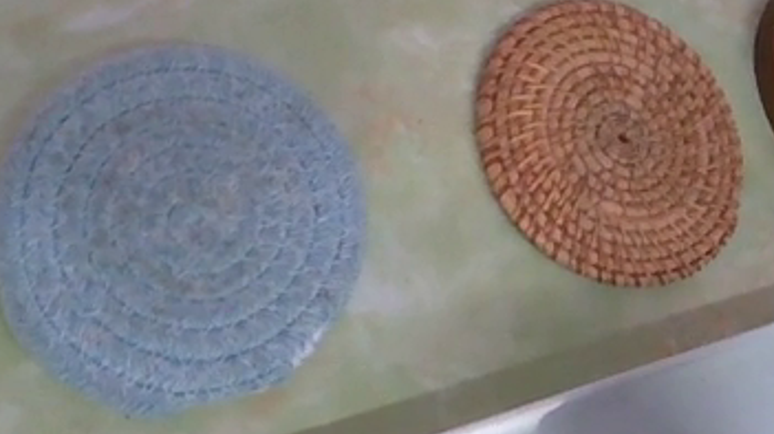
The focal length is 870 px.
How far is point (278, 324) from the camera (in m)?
0.247
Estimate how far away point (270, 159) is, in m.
0.260
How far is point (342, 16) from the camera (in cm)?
29.0
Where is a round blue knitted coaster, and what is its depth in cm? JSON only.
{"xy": [175, 228], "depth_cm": 24.5}
